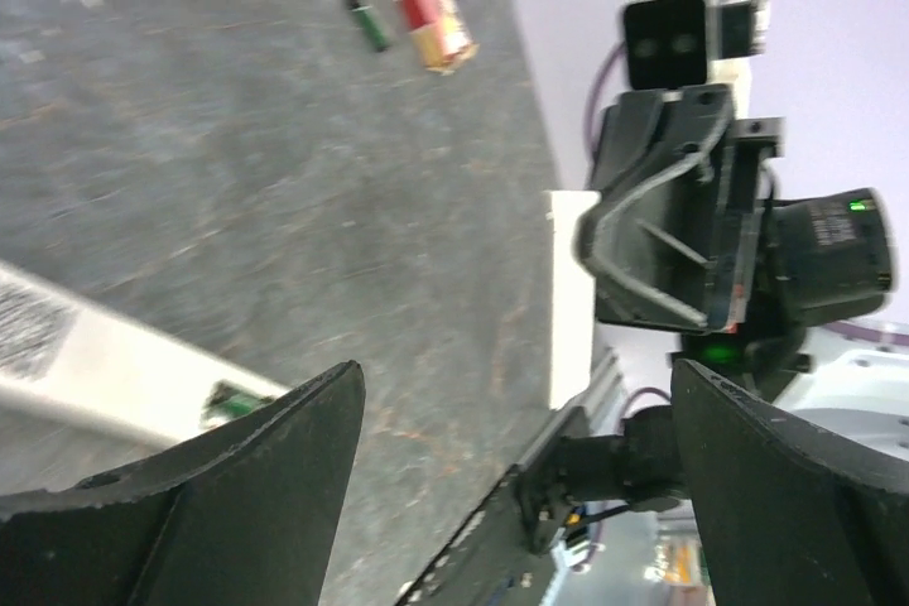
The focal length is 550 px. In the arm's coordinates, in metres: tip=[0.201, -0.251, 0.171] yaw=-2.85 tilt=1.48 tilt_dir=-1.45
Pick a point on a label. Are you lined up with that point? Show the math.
Label: at (24, 321)
Going straight down, the gripper lands at: (154, 444)
Gap right in the image ≈ -0.061 m
Gap up in the image ≈ 0.023 m
Image right, in the arm's axes = (cos(yaw), sin(yaw)) = (cos(-2.85), sin(-2.85)) = (-0.958, -0.287)
Image up, in the arm's axes = (-sin(yaw), cos(yaw)) = (0.287, -0.958)
Move = gap right × image right + gap up × image up = -0.061 × (-0.958, -0.287) + 0.023 × (0.287, -0.958) = (0.065, -0.005) m
Goal = tip + move = (0.201, -0.251) + (0.065, -0.005) = (0.266, -0.256) m
Distance to move = √(0.065² + (-0.005)²) = 0.065 m
Lined up (within 0.02 m)? 0.065 ≥ 0.02, so no
